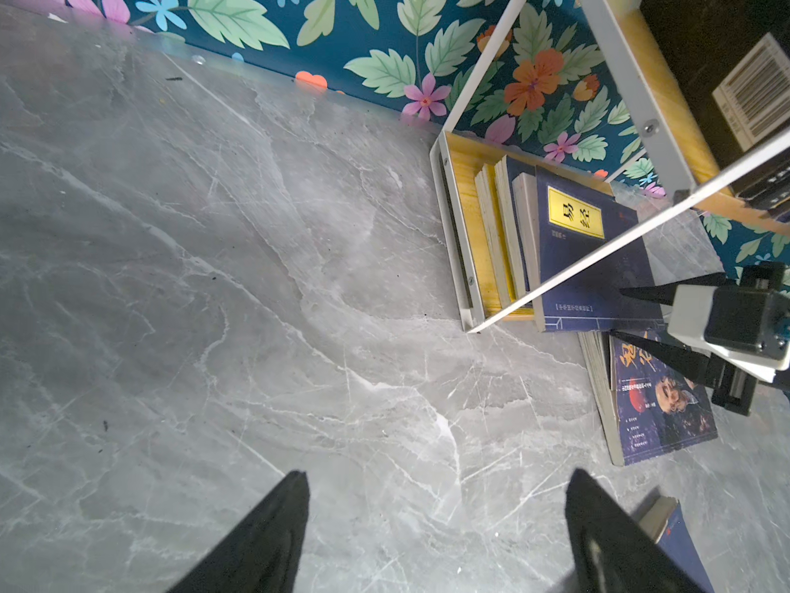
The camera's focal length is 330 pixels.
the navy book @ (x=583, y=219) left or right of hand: right
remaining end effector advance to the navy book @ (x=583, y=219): 0.250 meters
